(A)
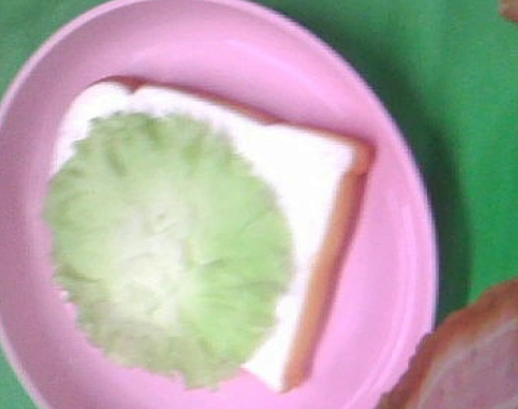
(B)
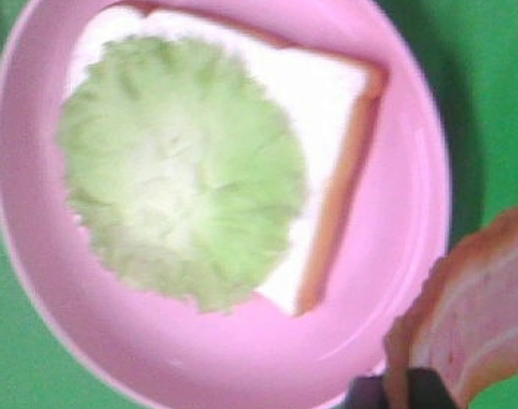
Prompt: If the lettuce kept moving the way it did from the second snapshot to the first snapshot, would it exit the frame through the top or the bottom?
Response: The bottom

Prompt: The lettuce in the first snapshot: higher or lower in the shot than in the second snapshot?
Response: Lower

